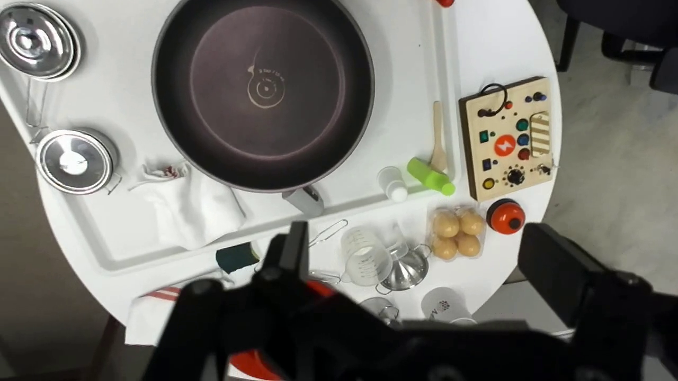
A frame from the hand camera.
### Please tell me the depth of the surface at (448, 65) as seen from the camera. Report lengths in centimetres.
It's 61.4cm away.

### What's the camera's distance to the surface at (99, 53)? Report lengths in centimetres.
About 55.0cm from the camera.

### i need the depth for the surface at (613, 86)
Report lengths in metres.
Depth: 1.492m.

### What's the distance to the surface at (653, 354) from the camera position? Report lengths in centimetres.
Roughly 11.8cm from the viewpoint.

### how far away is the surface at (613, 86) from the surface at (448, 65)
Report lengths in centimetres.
I'd say 126.0cm.

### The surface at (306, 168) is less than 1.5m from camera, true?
Yes.

